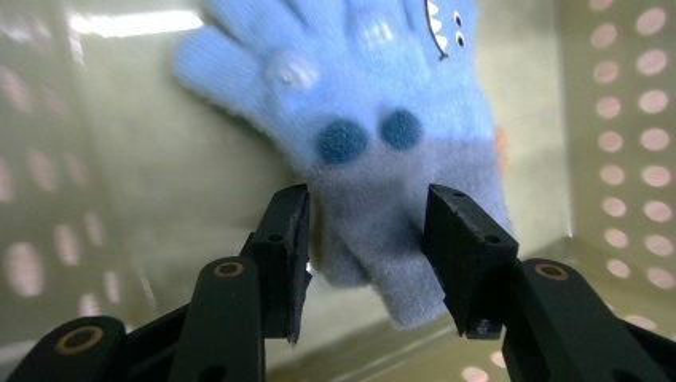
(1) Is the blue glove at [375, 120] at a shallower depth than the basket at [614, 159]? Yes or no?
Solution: yes
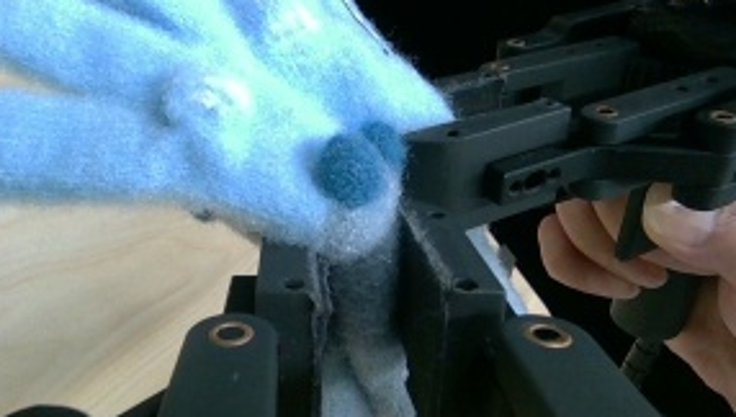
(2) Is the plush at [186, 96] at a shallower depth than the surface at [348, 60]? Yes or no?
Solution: yes
